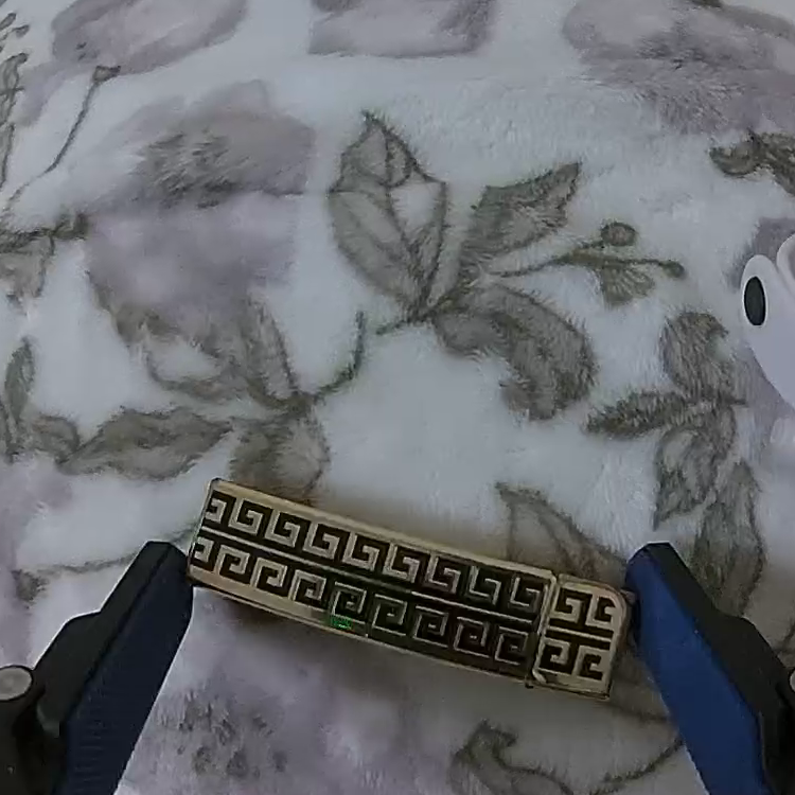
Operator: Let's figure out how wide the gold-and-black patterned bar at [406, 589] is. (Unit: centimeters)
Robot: 2 centimetres
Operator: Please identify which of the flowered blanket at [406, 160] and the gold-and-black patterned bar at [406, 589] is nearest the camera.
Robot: the gold-and-black patterned bar
